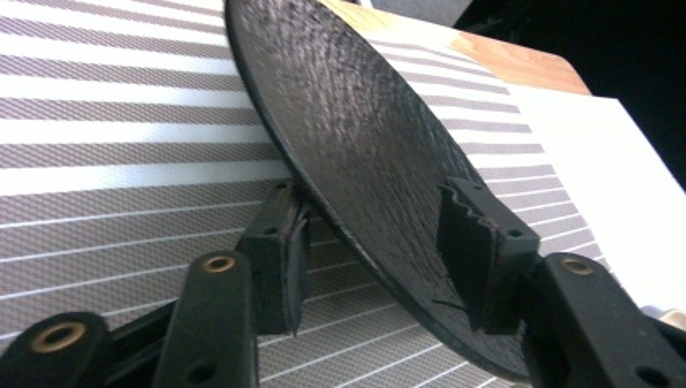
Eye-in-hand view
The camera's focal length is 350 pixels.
How far away does point (528, 220) sit from the point where this was shot (mm)? Just the number.
260
Tell me the distance from the camera to point (128, 149). Measure in mm. Just the number.
153
What depth would a depth sensor at the camera report for point (34, 68) (mm)? Just the number.
151
How far would I have to move to get from point (41, 156) to point (133, 324) in a straight line (mm)? Just the number.
116
